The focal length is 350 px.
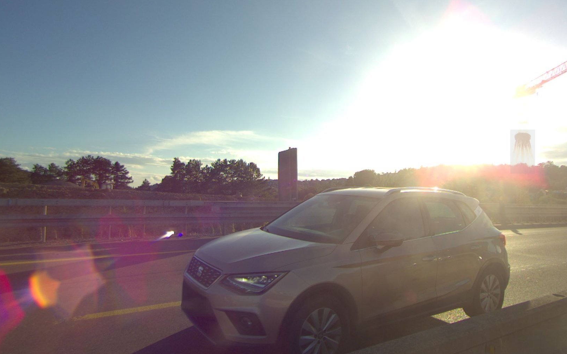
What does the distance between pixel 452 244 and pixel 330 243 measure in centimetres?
146

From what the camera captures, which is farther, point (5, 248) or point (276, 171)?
point (276, 171)

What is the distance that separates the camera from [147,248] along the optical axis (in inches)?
315

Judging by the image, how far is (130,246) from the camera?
809cm

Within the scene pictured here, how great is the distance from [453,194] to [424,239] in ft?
3.45

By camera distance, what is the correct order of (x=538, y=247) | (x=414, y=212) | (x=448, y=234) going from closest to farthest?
1. (x=448, y=234)
2. (x=414, y=212)
3. (x=538, y=247)

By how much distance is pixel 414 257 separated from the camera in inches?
135

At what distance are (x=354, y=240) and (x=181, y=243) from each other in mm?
6485

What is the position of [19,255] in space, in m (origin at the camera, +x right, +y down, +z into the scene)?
(-5.46, 1.55, 6.85)

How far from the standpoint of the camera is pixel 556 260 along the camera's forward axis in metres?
7.77

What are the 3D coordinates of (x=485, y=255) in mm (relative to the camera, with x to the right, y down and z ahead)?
(2347, 878, 4113)

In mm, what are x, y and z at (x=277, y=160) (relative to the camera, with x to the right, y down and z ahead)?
(-289, -641, 14419)

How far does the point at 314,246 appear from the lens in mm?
3383

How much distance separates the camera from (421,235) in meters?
3.45

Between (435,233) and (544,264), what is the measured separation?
225 inches

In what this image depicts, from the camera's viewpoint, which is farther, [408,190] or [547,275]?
[547,275]

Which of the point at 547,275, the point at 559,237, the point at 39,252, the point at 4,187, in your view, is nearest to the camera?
the point at 547,275

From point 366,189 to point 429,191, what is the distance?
3.08ft

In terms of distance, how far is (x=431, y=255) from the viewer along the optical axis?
352 centimetres

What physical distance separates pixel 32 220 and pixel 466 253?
991 cm

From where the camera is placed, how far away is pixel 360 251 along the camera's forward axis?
3201mm

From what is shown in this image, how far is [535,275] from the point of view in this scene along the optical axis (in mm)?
6346

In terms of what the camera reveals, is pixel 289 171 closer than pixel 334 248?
No
